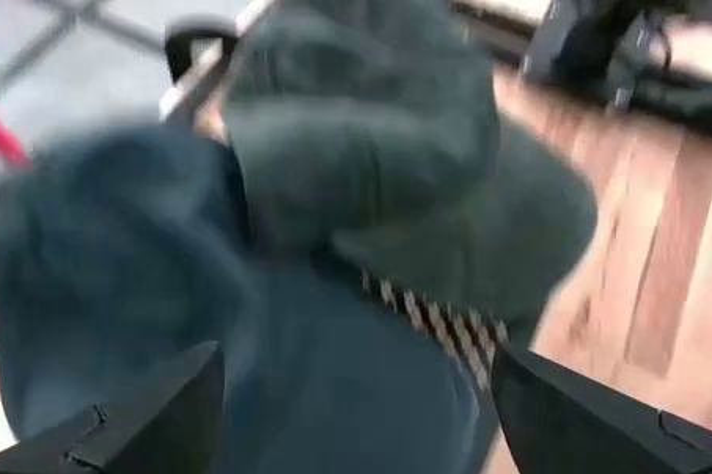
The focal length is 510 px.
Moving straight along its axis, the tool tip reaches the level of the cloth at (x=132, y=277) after 89 mm.
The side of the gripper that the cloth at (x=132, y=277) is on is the left.
